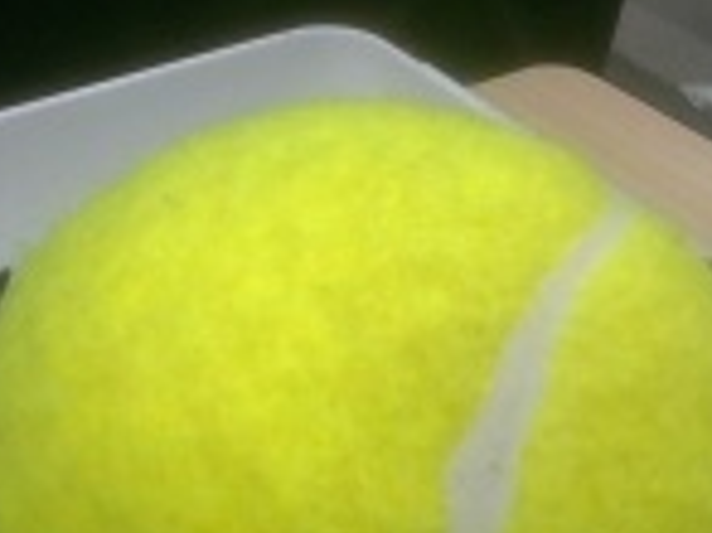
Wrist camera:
the tennis ball at (389,472) observed depth	63 millimeters.
the point at (496,448) observed depth	64 millimeters.
the point at (670,443) observed depth	68 millimeters.
the point at (641,65) observed depth	2040 millimeters.
